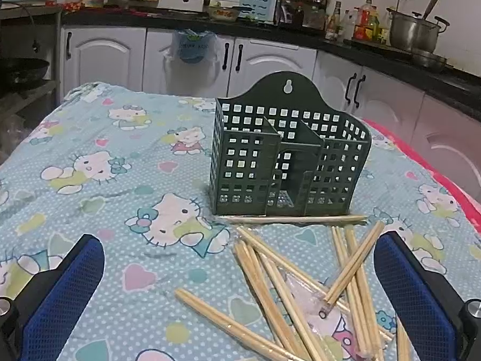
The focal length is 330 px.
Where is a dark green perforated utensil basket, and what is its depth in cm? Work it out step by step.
Pixel: (286, 153)
Edge pixels: (289, 215), (291, 72)
Size in pixels = sqrt((291 - 289)^2 + (215 - 72)^2) = 143 px
Actual size ≈ 17.2 cm
Distance from the camera = focal length * actual size / size in pixels = 330 * 17.2 / 143 = 39.7 cm
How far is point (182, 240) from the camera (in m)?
0.323
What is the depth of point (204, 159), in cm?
50.4
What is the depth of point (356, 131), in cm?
39.1
